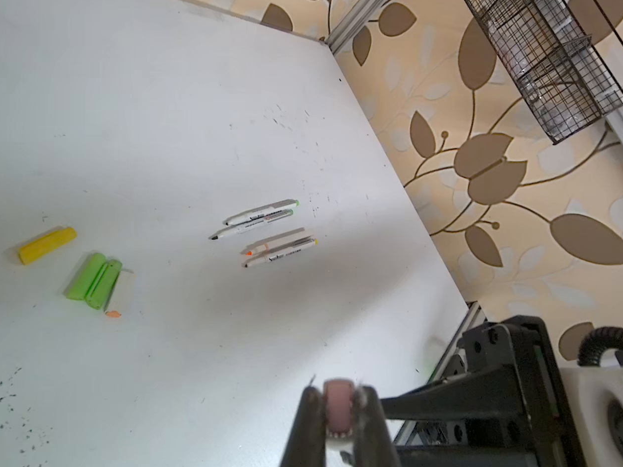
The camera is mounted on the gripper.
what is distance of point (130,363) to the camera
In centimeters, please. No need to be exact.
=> 31 cm.
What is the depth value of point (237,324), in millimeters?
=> I'd say 386 mm.
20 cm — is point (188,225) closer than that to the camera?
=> No.
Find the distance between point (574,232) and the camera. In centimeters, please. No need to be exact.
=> Estimated at 64 cm.
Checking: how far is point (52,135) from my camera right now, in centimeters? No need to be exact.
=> It's about 34 cm away.
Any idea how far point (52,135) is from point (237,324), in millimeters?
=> Best guess: 255 mm.
